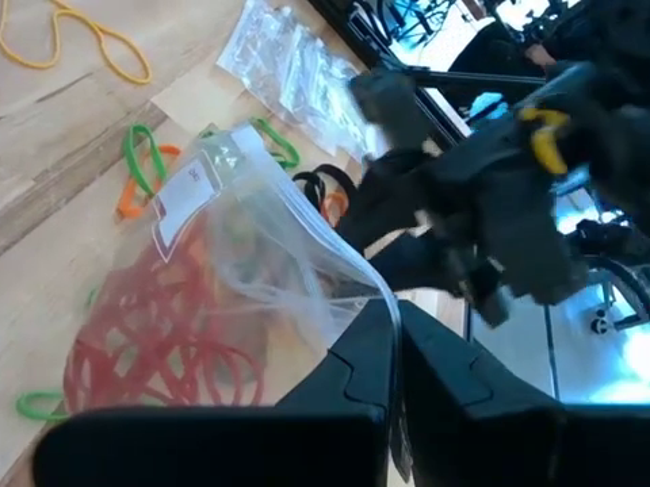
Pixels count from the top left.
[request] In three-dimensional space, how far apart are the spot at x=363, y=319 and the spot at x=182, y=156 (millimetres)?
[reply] ~294 millimetres
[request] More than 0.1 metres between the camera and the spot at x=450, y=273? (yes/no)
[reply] yes
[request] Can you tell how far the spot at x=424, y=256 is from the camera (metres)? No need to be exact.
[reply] Looks like 0.27 metres.
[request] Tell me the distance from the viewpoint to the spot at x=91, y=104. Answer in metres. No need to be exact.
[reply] Looks like 0.32 metres.
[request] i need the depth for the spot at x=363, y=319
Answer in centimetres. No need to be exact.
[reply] Its depth is about 9 centimetres.
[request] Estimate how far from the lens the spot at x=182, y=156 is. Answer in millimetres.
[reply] Looks like 346 millimetres.
